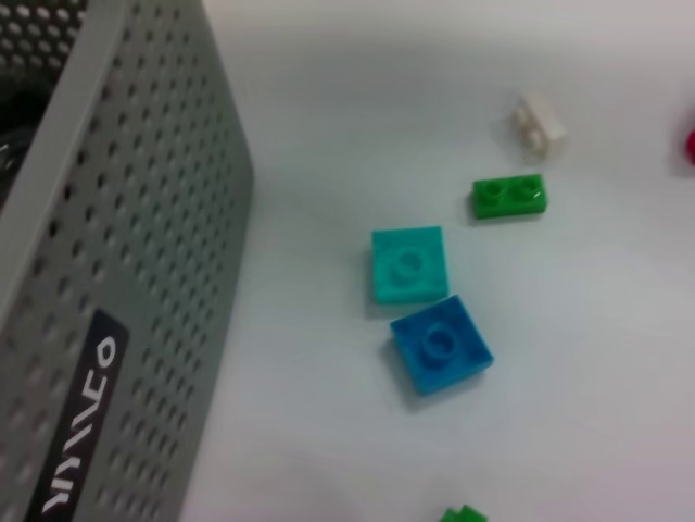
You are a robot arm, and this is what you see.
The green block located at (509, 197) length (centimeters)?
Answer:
3.3 cm
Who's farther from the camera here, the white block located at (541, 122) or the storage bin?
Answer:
the white block
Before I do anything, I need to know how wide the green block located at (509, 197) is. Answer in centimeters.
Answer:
1.8 cm
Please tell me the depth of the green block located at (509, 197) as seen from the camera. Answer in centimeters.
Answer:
30.0 cm
